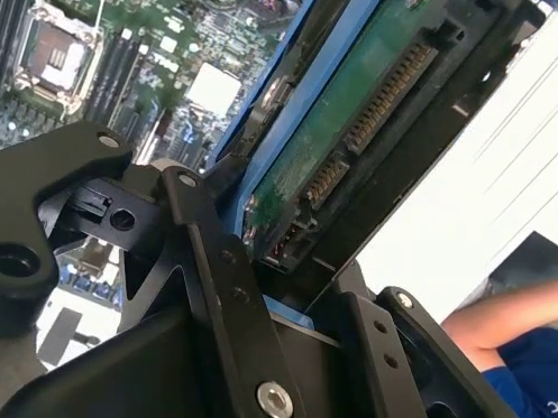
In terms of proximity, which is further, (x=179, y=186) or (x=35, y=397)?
(x=179, y=186)

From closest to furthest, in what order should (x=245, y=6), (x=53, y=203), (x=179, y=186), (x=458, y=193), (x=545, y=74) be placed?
(x=53, y=203)
(x=179, y=186)
(x=245, y=6)
(x=545, y=74)
(x=458, y=193)

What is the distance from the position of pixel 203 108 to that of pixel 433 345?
41.1 cm

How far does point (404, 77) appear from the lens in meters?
0.098

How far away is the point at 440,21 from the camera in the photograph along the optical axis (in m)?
0.092

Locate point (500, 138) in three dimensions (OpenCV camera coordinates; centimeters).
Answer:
(26.2, -8.4, 54.3)

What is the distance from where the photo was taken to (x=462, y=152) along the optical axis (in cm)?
55.1

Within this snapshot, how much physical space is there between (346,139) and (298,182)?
17mm

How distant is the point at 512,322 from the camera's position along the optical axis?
854mm

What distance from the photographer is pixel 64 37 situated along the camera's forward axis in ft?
1.425

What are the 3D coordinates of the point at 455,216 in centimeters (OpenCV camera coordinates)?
(22.9, 1.0, 59.8)

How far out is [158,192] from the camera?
11.0 cm

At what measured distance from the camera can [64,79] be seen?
17.90 inches

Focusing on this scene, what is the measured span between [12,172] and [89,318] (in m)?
0.620

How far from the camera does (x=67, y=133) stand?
0.101m

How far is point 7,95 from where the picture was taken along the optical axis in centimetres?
46.1

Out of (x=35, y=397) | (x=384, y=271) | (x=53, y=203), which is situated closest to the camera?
(x=35, y=397)

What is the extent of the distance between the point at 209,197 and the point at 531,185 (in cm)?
57.9

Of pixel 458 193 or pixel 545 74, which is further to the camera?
pixel 458 193

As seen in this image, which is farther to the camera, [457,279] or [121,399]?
[457,279]

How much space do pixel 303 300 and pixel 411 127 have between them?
51mm

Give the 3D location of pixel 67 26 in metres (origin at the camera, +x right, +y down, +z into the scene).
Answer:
(-0.211, -0.184, 0.426)

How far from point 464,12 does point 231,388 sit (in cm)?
8.3
